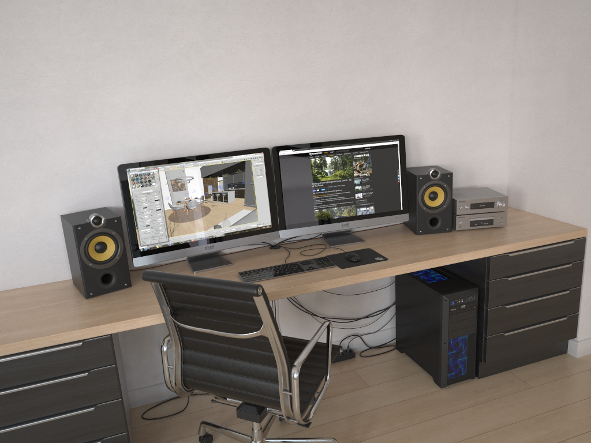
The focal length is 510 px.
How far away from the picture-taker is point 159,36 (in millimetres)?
2308

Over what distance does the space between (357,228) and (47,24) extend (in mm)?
1798

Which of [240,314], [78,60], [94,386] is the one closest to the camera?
[240,314]

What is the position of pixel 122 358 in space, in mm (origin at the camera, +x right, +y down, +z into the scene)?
(-877, 696, 2597)

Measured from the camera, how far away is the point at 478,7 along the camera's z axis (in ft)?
9.28

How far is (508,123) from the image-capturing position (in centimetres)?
308

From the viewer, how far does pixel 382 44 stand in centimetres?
269

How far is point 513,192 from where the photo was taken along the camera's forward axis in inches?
124

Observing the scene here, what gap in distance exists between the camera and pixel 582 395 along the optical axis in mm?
2541

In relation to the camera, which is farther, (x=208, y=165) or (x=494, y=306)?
(x=494, y=306)

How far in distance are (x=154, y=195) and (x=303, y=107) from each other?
0.88 metres

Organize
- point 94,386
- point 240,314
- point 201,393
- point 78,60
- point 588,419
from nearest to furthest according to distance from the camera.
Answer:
point 240,314 → point 94,386 → point 78,60 → point 588,419 → point 201,393

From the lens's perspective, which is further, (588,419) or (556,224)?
(556,224)

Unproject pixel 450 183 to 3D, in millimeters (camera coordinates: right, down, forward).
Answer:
(815, -202, 2690)

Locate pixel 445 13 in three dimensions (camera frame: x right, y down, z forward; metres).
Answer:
(0.81, -1.13, 2.77)

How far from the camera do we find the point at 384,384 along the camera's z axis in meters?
2.73

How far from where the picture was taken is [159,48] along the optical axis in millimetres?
2317

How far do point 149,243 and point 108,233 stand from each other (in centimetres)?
20

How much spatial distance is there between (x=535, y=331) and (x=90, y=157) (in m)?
2.41

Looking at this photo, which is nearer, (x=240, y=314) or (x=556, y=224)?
(x=240, y=314)

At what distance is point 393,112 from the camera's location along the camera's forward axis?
2.80m

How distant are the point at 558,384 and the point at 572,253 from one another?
68 cm

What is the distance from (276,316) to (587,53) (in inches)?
82.2
